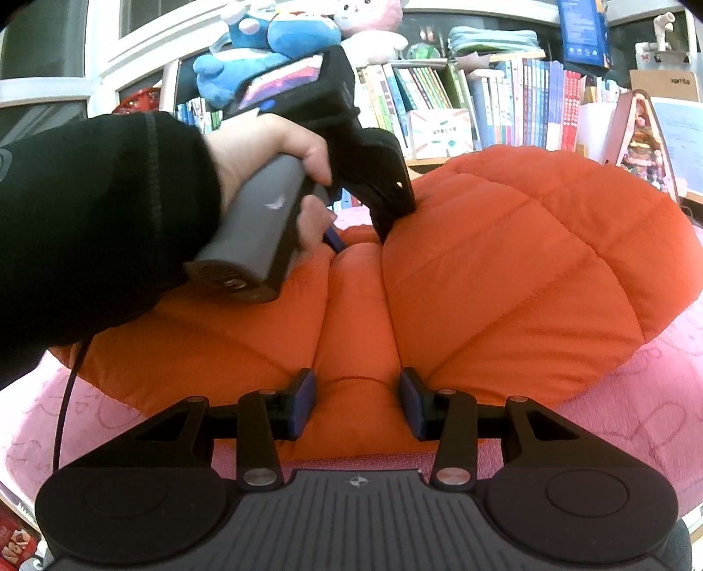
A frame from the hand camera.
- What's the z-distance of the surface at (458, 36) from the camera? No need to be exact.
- 0.52 m.
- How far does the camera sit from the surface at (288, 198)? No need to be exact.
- 0.15 m.
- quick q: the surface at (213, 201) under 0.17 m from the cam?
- Yes.
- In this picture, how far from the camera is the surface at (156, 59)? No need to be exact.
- 0.58 m.
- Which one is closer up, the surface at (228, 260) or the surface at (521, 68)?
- The surface at (228, 260).
